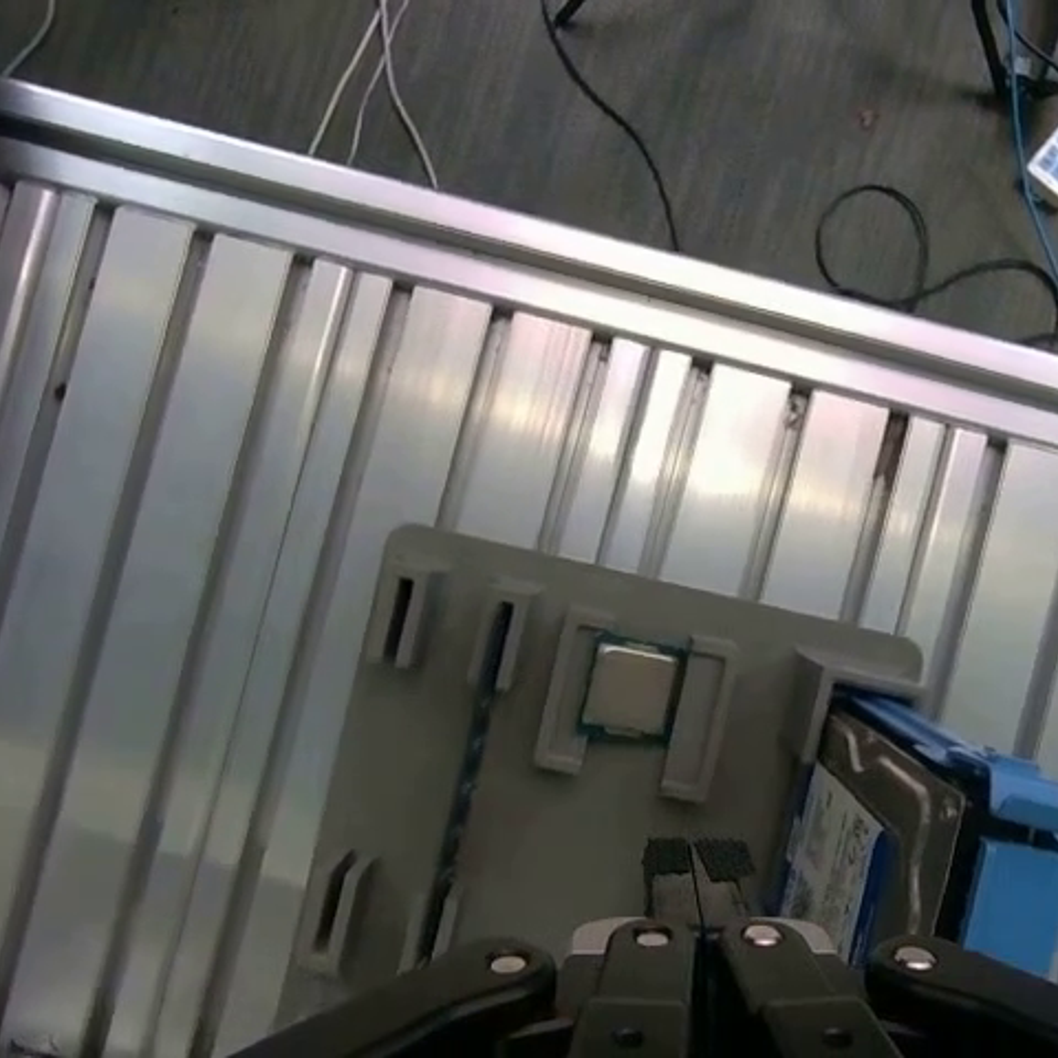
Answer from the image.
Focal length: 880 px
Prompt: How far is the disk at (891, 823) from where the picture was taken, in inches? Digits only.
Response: 8.5

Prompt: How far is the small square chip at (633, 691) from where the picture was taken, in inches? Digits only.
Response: 12.6

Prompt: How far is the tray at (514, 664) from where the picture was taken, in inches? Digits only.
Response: 12.1

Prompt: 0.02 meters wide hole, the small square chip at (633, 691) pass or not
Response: no

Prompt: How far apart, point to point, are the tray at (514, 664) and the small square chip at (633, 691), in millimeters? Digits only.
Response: 45

